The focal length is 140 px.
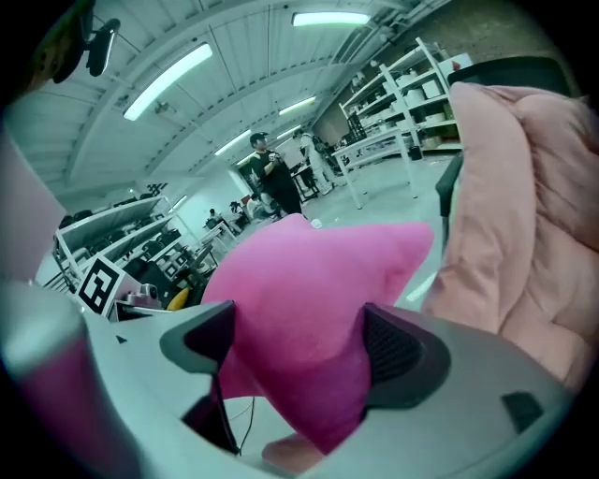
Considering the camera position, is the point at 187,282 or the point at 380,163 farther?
the point at 380,163

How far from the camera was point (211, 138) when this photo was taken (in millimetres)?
3009

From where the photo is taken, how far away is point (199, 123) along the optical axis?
6.577 ft

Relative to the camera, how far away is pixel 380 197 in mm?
1701

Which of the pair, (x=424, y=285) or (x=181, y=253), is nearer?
(x=424, y=285)

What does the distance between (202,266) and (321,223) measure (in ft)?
7.92

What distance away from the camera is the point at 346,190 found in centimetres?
261.6

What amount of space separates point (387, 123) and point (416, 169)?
1.59 m

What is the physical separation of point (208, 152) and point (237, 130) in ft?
3.86

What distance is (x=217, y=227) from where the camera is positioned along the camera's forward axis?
10.069 feet

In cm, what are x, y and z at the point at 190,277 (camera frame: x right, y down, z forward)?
(-122.8, 45.4, 130.6)

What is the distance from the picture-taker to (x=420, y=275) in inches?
27.27

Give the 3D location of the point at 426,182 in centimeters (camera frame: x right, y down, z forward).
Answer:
(161.0, -69.1, 139.3)

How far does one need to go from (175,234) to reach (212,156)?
3210 millimetres

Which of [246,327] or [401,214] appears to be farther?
[401,214]

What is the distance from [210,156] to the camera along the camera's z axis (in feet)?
12.49

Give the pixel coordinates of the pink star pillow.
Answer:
(309, 299)

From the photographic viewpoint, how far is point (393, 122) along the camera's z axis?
2228 millimetres
